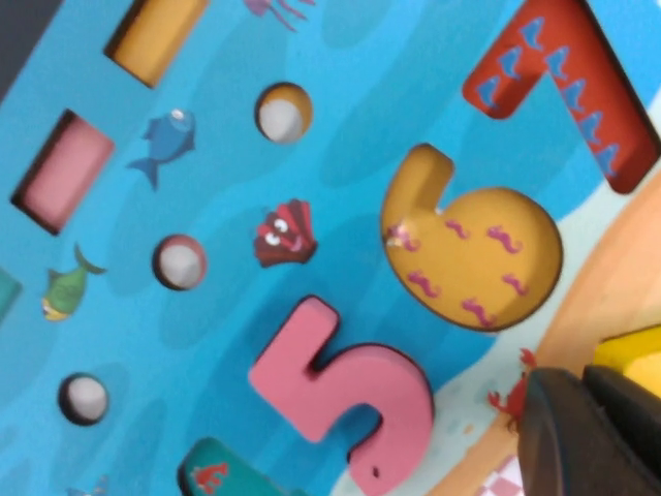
Query: depth of the board at x=207, y=259
Measure in m. Leave out the unit.
Result: 0.135
Query: What's the 3D distance point x=17, y=73 to point x=388, y=451? Measure in m. Leave out the unit.
Result: 0.113
Query: How far from the camera would you say point x=350, y=376 is? Measure in m. Leave out the unit.
Result: 0.125
